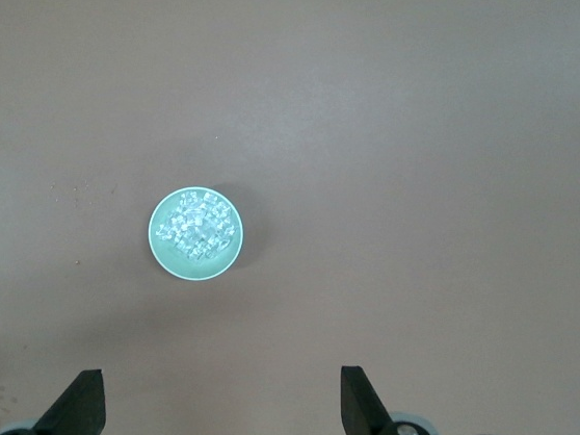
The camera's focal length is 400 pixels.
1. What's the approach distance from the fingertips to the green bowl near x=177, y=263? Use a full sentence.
The remaining forward travel before the fingers are even with the green bowl is 42.9 cm.
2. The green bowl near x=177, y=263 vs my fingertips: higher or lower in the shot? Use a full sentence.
In the shot, the green bowl near x=177, y=263 appears higher than the fingertips.
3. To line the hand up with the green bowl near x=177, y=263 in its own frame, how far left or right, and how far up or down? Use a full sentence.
Move the gripper 9.2 cm to the left and 4.2 cm down.
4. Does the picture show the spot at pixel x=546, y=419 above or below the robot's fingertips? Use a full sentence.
The spot at pixel x=546, y=419 appears below the robot's fingertips in the picture.
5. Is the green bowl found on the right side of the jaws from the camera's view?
No
